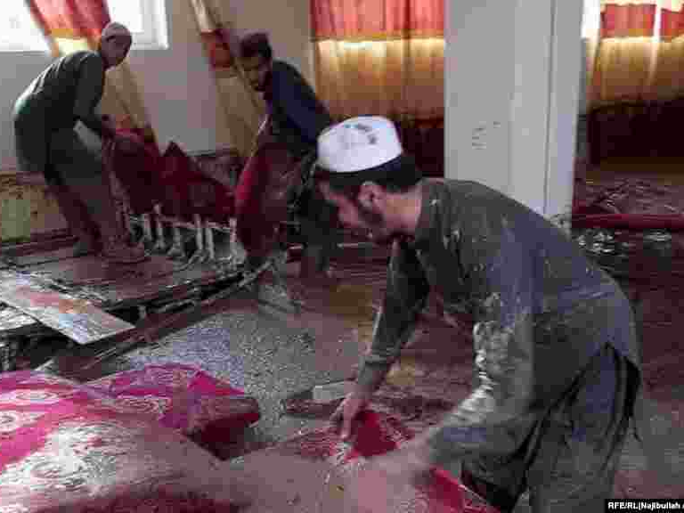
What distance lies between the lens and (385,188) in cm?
150

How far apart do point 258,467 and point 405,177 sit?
873 mm

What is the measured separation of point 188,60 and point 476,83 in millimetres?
3517

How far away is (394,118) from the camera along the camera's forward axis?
796cm

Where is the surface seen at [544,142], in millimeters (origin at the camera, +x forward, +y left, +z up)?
(3989, -1063, 600)

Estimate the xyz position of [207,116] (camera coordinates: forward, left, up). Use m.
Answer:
(6.82, 1.22, 1.27)

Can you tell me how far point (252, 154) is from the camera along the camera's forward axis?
472 centimetres

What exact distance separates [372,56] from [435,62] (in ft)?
2.38

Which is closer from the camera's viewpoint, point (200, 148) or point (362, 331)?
point (362, 331)

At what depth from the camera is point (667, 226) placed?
5.88 m

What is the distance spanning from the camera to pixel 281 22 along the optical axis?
723 cm

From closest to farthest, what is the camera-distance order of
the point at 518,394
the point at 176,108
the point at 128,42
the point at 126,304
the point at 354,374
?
1. the point at 518,394
2. the point at 354,374
3. the point at 126,304
4. the point at 128,42
5. the point at 176,108

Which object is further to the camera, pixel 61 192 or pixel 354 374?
pixel 61 192

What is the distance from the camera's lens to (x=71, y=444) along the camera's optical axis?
5.96 feet

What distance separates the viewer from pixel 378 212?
1528mm

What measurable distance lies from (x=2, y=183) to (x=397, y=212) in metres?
4.93

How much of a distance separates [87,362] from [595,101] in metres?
7.75

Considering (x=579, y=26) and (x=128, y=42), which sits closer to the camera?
(x=579, y=26)

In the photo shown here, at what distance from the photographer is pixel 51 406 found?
208 cm

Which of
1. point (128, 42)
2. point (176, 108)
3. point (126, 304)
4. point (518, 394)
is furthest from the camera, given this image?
point (176, 108)

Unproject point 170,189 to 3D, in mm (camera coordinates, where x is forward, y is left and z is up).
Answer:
(5060, 1151, 451)

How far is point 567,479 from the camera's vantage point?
1687 mm

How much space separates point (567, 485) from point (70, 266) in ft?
12.8
